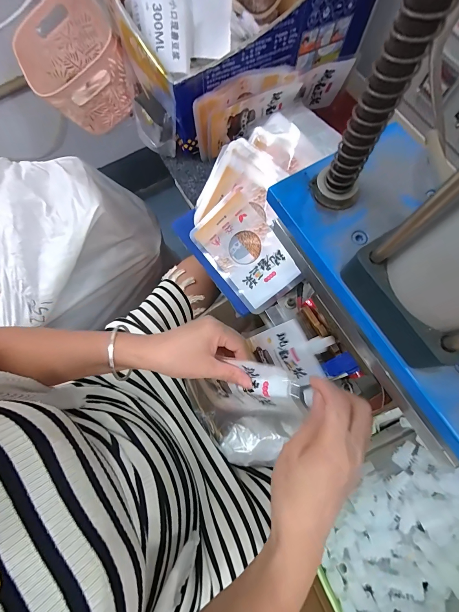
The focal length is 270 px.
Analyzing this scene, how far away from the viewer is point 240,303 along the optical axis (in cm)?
40.9

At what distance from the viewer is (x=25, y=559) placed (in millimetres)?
164

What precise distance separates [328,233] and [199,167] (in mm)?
385

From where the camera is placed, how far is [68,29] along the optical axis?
538mm

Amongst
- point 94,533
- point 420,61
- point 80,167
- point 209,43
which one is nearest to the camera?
point 420,61

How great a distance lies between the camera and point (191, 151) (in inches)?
19.08

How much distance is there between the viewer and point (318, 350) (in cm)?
35.1

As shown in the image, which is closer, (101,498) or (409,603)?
(101,498)

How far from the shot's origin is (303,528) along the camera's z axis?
0.209 meters

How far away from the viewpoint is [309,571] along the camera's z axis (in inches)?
8.55

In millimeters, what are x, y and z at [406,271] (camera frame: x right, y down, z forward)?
(91, -18, 142)

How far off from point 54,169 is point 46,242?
155 mm

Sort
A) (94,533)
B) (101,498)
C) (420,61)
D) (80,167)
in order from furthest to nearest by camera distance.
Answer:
1. (80,167)
2. (101,498)
3. (94,533)
4. (420,61)

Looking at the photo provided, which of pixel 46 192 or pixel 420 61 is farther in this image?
pixel 46 192

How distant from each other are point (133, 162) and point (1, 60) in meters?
0.461

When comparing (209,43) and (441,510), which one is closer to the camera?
(441,510)

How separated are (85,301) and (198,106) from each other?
487 millimetres

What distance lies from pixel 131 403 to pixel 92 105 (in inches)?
19.88

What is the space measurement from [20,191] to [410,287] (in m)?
0.627

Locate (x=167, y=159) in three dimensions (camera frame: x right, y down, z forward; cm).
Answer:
(-11.3, -26.9, 50.3)

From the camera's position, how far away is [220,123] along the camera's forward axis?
0.424 metres

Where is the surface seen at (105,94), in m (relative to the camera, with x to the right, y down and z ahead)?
(-0.209, -0.356, 0.461)

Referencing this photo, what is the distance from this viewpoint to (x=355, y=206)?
0.196m
